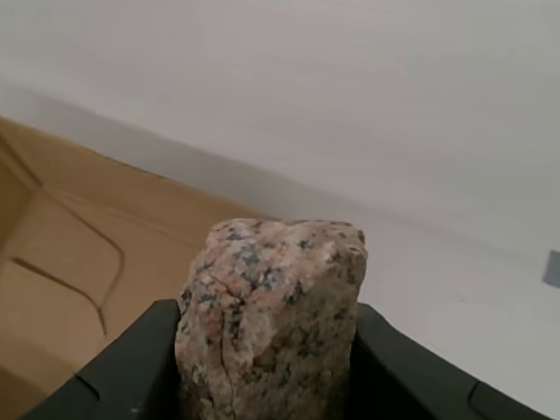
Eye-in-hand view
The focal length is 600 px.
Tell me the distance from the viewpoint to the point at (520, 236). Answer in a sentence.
Measured from the camera, the point at (520, 236) is 44.3 cm away.
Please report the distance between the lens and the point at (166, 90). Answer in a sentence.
From where the picture was taken, the point at (166, 90) is about 50.5 cm away.
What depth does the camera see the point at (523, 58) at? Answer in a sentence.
Along the camera's viewing axis, the point at (523, 58) is 50.0 cm out.
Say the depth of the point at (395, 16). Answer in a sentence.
The distance from the camera to the point at (395, 16) is 52.2 cm.
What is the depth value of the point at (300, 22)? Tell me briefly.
The depth at the point at (300, 22) is 52.5 cm.
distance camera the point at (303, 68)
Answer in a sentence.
The point at (303, 68) appears at a camera distance of 50.6 cm.
